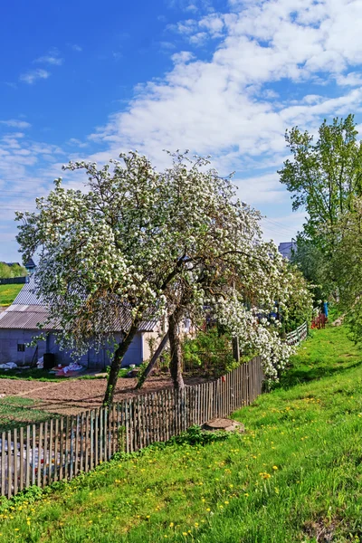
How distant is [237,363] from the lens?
56.4 ft

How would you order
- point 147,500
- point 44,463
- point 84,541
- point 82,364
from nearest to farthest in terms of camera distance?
point 84,541, point 147,500, point 44,463, point 82,364

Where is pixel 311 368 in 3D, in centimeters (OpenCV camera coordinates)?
(579, 431, 1883)

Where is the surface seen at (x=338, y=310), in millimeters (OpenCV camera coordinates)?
(7040, 1755, 18969)

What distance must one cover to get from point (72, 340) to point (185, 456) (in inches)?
181

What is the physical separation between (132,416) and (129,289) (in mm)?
2923

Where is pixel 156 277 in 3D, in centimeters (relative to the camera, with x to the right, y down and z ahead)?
(-65, 15, 1116)

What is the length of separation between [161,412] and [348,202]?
22.5m

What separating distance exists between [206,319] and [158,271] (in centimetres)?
345

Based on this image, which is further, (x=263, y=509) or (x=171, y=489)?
(x=171, y=489)

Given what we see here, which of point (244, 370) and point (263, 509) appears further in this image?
point (244, 370)

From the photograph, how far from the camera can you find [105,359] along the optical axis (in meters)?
23.7

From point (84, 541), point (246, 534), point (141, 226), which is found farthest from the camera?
point (141, 226)

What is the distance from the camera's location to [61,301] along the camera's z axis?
454 inches

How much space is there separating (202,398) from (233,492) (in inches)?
218

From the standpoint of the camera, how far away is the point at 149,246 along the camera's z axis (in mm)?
10453

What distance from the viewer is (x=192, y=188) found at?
1124cm

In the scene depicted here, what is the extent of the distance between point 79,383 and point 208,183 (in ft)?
40.2

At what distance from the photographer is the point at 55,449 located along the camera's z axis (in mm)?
8281

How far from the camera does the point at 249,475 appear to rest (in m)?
6.65

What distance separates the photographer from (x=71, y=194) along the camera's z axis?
11133mm

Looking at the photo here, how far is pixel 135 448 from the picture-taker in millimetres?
9828
